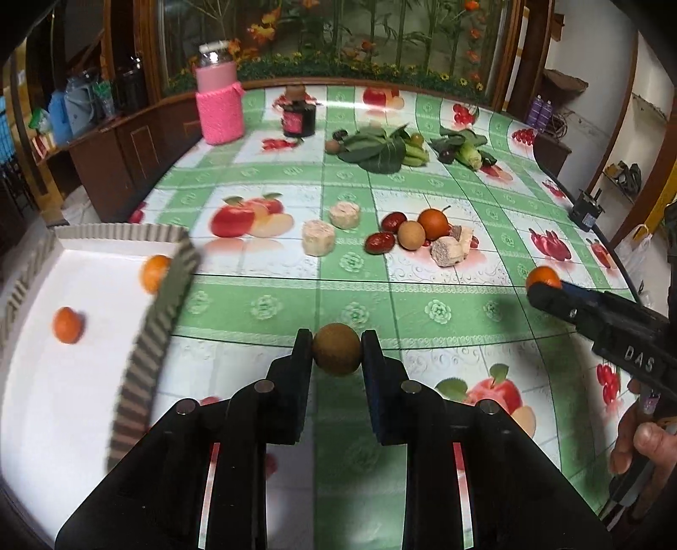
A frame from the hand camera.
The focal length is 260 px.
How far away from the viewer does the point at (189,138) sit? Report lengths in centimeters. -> 40.0 centimetres
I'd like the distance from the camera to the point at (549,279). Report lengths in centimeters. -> 13.8 centimetres
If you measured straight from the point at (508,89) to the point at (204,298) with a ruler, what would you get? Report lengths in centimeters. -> 182.9 centimetres
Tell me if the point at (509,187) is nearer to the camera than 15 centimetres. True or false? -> False
